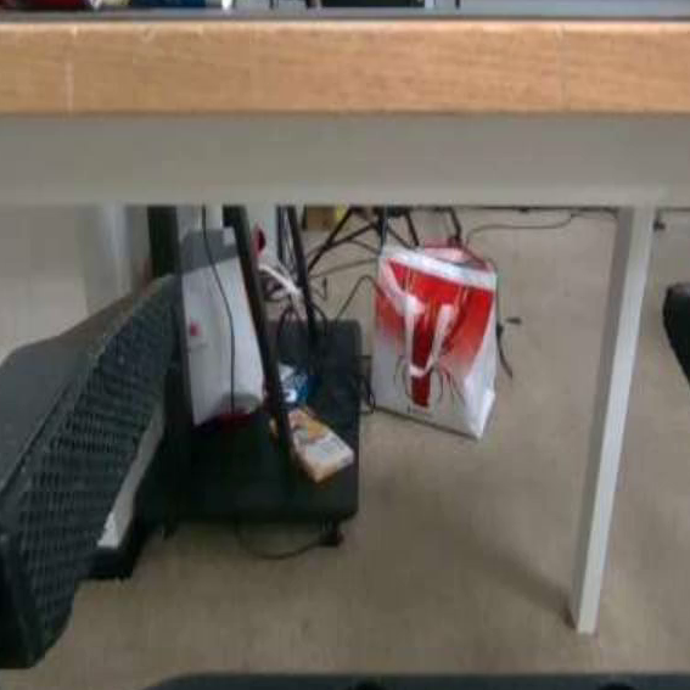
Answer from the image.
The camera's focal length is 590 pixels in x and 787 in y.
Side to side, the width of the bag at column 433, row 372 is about 29 cm.
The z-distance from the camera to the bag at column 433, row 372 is 139 cm.
